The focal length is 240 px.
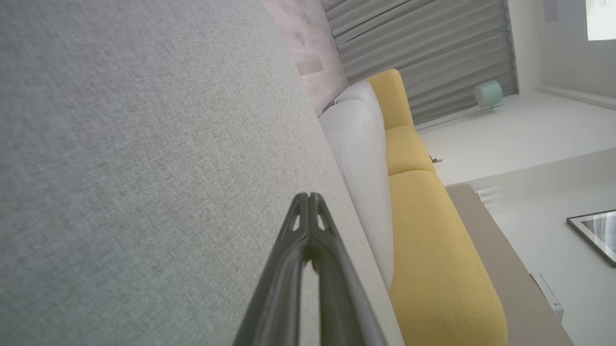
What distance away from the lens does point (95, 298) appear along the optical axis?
106 mm

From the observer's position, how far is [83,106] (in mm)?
123

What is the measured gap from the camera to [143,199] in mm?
139

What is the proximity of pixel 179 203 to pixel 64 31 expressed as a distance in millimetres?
118

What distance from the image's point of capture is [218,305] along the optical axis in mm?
165

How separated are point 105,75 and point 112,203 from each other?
3.21 inches

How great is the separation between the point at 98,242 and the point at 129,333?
0.161 ft

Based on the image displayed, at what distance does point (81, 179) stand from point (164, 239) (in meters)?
0.054

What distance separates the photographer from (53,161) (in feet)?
0.344

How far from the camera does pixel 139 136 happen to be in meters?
0.147

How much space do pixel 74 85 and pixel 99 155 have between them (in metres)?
0.041

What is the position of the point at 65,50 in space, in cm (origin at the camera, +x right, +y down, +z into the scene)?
(-13.5, -7.4, 12.2)

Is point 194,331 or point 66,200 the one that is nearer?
point 66,200

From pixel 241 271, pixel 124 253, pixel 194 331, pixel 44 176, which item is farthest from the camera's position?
pixel 241 271

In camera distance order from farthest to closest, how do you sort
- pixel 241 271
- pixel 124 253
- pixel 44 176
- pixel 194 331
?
pixel 241 271 → pixel 194 331 → pixel 124 253 → pixel 44 176

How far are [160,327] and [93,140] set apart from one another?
11.0 cm

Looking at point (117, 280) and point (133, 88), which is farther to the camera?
point (133, 88)

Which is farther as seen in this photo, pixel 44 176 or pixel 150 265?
pixel 150 265

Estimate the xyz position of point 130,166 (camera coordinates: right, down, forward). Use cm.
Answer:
(-10.6, -1.0, 13.7)

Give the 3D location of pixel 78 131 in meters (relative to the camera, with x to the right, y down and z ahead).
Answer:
(-0.120, -0.027, 0.118)

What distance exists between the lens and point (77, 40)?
13.0 centimetres

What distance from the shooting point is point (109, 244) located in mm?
117

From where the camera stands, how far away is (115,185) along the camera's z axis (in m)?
0.127
